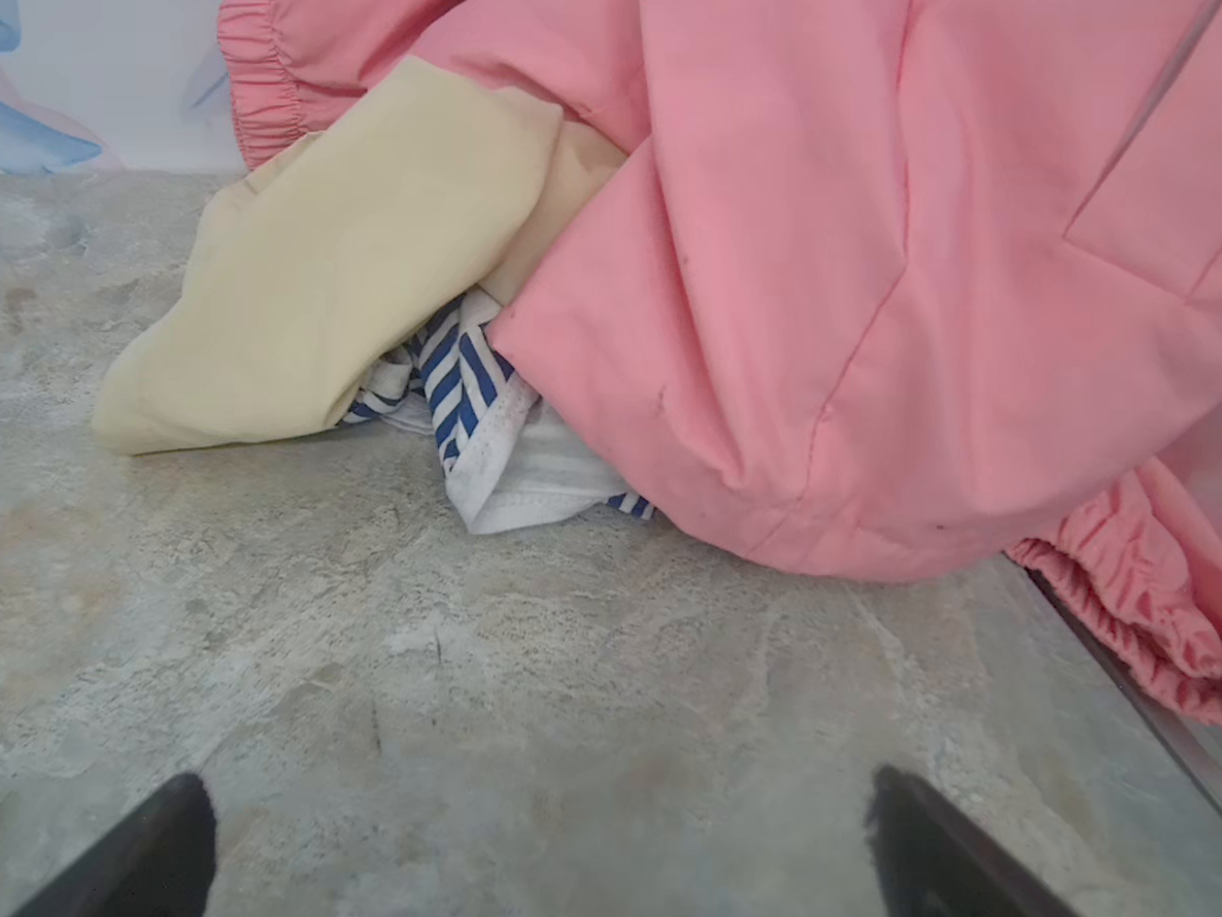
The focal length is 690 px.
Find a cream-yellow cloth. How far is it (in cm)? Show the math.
Pixel: (381, 214)
Edges: (131, 453), (496, 90)
Span in pixels = sqrt((496 - 131)^2 + (453 - 90)^2) = 515 px
Real span: about 15.6 cm
Distance = focal length * real span / span in pixels = 690 * 15.6 / 515 = 20.9 cm
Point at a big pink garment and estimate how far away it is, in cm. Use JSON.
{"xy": [1033, 80], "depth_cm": 18.2}
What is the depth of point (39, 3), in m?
0.344
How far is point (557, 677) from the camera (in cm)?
20.7
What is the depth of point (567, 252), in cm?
20.6
